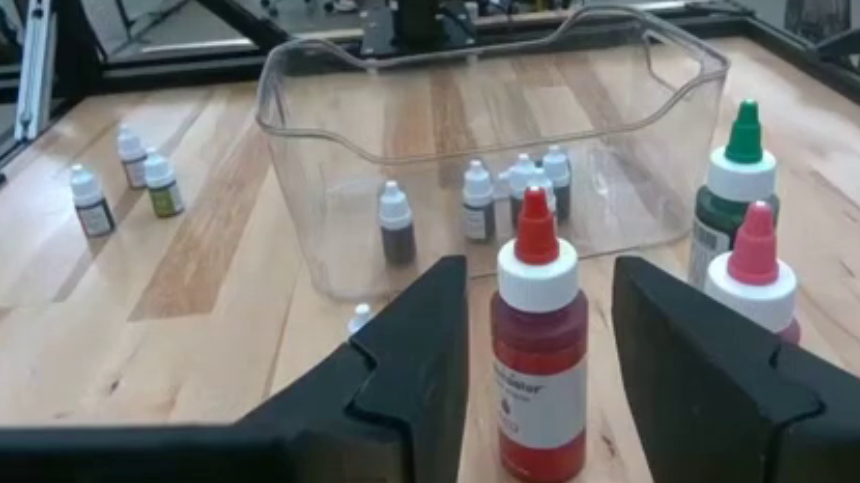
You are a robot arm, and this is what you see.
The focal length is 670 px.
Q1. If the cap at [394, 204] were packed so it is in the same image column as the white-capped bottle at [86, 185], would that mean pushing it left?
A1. Yes.

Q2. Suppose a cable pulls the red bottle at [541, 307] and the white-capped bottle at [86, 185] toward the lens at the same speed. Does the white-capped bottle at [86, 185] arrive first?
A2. No.

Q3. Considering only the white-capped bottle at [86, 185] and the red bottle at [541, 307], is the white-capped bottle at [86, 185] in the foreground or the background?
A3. The background.

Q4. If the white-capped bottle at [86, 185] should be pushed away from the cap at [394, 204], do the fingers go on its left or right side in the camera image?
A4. Right.

